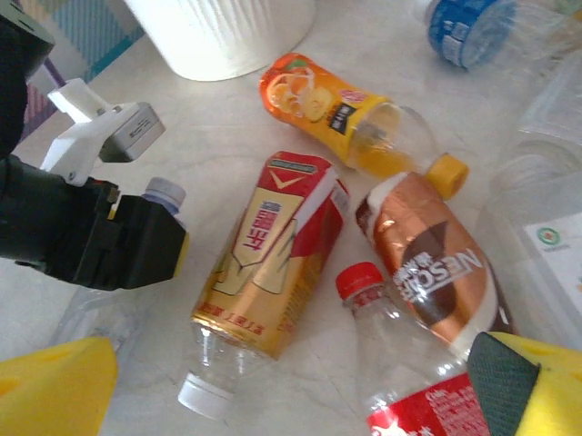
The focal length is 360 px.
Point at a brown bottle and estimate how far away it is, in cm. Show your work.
Location: (441, 272)
Opposite edges: (396, 285), (475, 241)
Span in the image = √((475 − 396)² + (285 − 241)²) = 90 px
Real span ≈ 5.3 cm
Depth = focal length × real span / span in the image = 360 × 5.3 / 90 = 21.2 cm
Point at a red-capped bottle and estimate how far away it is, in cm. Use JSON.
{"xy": [415, 390], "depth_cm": 16.9}
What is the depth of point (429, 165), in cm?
25.8
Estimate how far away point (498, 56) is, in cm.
34.8
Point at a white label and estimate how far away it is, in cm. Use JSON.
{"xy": [556, 238], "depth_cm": 19.8}
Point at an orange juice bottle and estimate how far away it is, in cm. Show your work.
Location: (380, 138)
Opposite edges: (345, 164), (379, 95)
Span in the image = √((379 − 345)² + (164 − 95)²) = 77 px
Real span ≈ 5.9 cm
Depth = focal length × real span / span in the image = 360 × 5.9 / 77 = 27.6 cm
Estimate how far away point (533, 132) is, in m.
0.23
